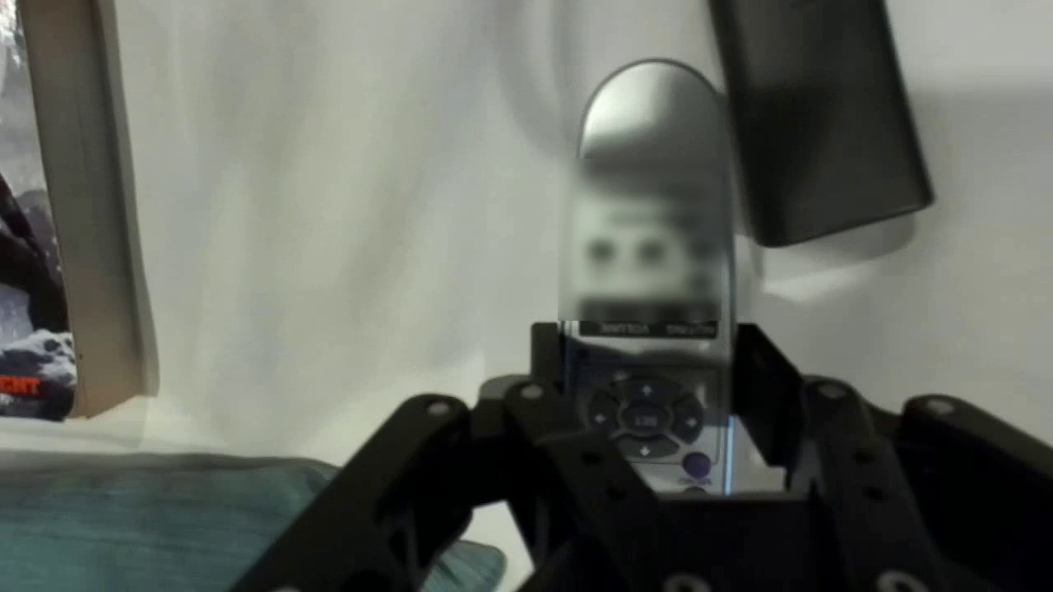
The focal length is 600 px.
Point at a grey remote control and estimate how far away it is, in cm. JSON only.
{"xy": [648, 243], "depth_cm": 15.1}
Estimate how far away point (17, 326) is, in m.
0.221
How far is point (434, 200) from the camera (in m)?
0.219
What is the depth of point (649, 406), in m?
0.160
